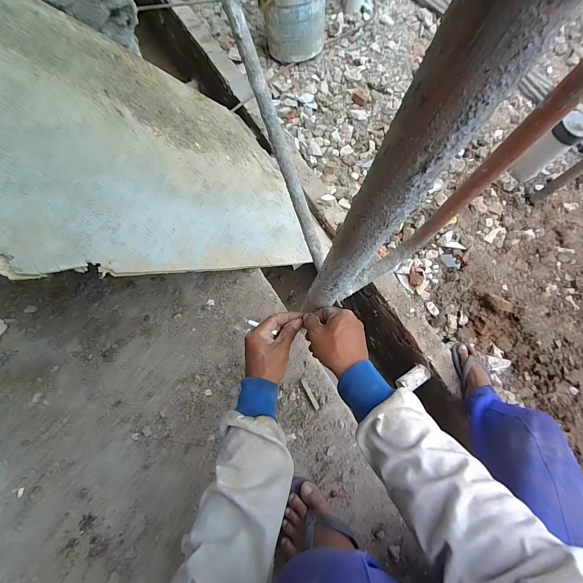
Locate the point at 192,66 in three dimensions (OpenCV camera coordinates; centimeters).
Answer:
(-61.2, -138.5, 182.8)

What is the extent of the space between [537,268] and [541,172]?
0.432m

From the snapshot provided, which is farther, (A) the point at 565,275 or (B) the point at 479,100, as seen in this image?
(A) the point at 565,275

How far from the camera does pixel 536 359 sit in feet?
3.349

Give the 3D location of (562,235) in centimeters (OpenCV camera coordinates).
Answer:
(109.4, -22.6, 119.5)

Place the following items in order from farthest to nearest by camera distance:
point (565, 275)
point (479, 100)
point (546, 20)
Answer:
point (565, 275) → point (479, 100) → point (546, 20)

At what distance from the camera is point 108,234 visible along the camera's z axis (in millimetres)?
404

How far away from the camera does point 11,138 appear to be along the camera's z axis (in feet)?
1.268

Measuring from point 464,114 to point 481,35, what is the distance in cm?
3.1

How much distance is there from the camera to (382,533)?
529 mm

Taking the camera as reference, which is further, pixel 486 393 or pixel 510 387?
pixel 510 387

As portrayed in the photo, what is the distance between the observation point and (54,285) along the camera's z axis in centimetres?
64.3

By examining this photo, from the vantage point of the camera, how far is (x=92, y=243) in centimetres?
37.2

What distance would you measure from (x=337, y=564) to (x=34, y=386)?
628 mm

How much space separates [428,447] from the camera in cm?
30.3

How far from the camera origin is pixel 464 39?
0.384 feet

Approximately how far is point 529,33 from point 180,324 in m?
0.644

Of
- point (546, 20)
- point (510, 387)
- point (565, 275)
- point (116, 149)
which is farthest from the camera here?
point (565, 275)

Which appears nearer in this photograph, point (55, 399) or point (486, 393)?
point (55, 399)

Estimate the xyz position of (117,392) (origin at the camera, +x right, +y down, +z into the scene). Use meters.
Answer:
(-0.343, 0.198, 0.582)

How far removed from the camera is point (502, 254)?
3.810ft

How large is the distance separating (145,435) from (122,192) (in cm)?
44.2

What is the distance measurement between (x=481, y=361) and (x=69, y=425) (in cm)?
113.9
